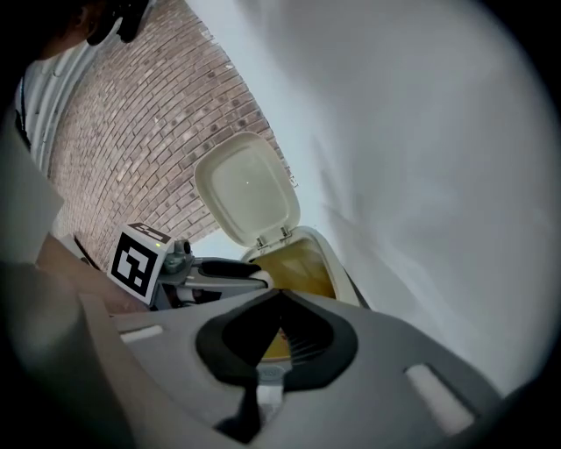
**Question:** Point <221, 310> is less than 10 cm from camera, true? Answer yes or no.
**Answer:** Yes.

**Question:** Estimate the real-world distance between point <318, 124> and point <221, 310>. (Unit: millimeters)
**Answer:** Roughly 297 mm in a straight line.

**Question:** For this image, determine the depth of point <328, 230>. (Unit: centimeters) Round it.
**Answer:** 54 cm, roughly.

